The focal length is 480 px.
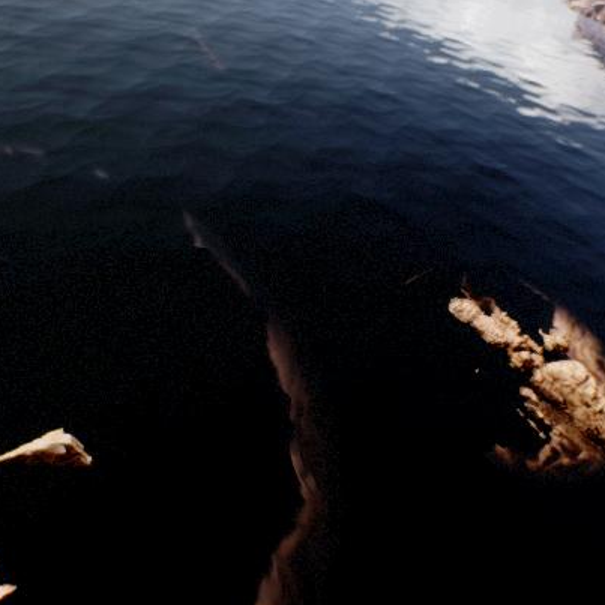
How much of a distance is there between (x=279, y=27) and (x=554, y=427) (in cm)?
7236

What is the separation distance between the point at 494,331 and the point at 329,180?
69.2 ft

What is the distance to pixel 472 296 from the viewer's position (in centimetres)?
3800

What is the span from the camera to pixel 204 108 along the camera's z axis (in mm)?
50614

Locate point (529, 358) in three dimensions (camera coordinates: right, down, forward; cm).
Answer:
(1569, 371, 3286)

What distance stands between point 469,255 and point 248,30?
175ft

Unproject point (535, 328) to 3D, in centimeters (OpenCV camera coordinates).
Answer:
(1820, 187, 3689)

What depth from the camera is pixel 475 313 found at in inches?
1409

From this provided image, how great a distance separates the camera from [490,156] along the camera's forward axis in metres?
57.4

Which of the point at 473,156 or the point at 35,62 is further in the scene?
the point at 473,156

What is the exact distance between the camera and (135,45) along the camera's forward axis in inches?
2300

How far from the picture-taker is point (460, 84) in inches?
2939

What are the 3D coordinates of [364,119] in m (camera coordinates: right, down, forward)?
(7.68, -22.87, 57.42)

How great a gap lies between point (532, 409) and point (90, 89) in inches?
1952

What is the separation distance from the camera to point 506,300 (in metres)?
38.5

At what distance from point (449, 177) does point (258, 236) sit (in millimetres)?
25314

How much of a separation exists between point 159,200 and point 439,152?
3388 cm

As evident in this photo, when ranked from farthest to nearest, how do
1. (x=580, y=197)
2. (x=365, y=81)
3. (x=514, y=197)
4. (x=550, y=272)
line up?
(x=365, y=81) → (x=580, y=197) → (x=514, y=197) → (x=550, y=272)

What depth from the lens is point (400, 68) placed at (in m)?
74.2

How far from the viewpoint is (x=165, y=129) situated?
151ft

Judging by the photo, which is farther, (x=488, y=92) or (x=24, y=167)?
(x=488, y=92)

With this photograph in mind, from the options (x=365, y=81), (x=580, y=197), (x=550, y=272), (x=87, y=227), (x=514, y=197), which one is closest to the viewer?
(x=87, y=227)

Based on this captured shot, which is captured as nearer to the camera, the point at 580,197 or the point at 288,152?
the point at 288,152
